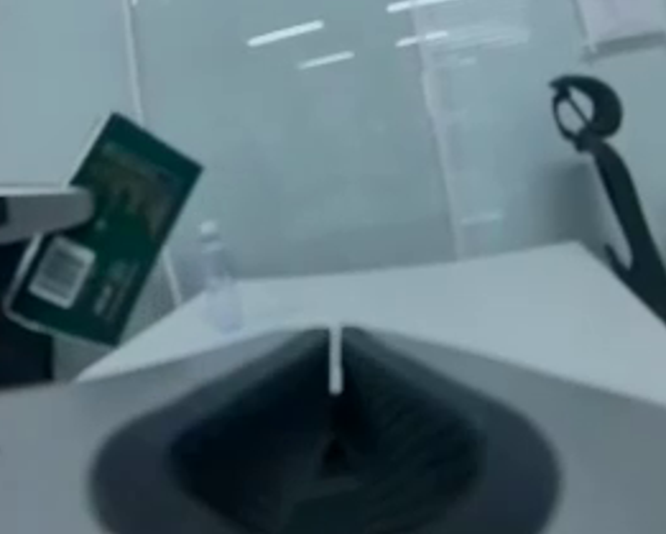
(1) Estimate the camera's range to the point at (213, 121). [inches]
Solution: 50.0
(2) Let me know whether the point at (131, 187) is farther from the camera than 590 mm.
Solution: no
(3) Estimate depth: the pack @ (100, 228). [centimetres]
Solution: 24.4
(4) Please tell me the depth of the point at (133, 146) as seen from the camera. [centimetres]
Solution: 24.8
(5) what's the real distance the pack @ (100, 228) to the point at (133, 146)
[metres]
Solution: 0.062
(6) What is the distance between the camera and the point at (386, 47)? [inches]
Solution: 41.5
